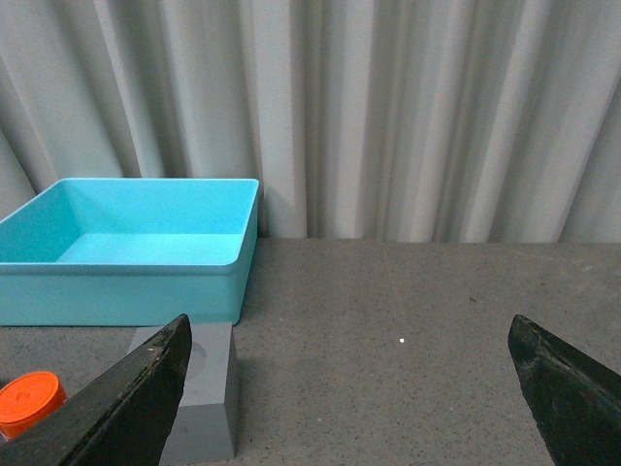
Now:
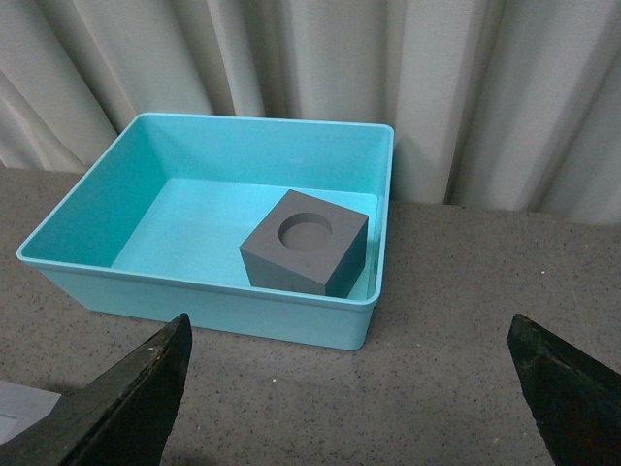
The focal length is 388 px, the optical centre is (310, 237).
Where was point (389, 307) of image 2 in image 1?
[260, 299]
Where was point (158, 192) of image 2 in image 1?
[71, 244]
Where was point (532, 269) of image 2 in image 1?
[364, 269]
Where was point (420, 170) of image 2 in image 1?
[283, 211]
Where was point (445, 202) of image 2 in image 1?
[307, 236]
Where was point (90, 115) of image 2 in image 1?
[15, 181]
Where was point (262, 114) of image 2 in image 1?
[162, 174]
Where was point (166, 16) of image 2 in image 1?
[90, 106]
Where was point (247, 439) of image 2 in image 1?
hidden
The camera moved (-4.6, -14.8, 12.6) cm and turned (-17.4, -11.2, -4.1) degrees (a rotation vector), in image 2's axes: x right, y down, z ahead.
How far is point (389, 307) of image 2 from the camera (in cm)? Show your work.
In image 1: (260, 299)
Lens distortion: small
With the camera's turn undone = (260, 299) rotated by (17.4, 11.2, 4.1) degrees = (337, 179)
Parallax in y = 179 - 307 = -128 px
Pixels from centre = 179 - 237 = -58 px
Depth = (focal length * move down - pixels from centre * move ahead) / parallax = (388 * (-14.8) - (-58) * 12.6) / (-128) = (-5742.4 - (-730.8)) / (-128) = -5011.6 / (-128) = 39.2 cm
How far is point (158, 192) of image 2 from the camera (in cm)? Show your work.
In image 1: (71, 244)
Lens distortion: small
With the camera's turn undone = (71, 244) rotated by (17.4, 11.2, 4.1) degrees = (162, 114)
Parallax in y = 114 - 192 = -78 px
Pixels from centre = 114 - 237 = -123 px
Depth = (focal length * move down - pixels from centre * move ahead) / parallax = (388 * (-14.8) - (-123) * 12.6) / (-78) = (-5742.4 - (-1549.8)) / (-78) = -4192.6 / (-78) = 53.8 cm
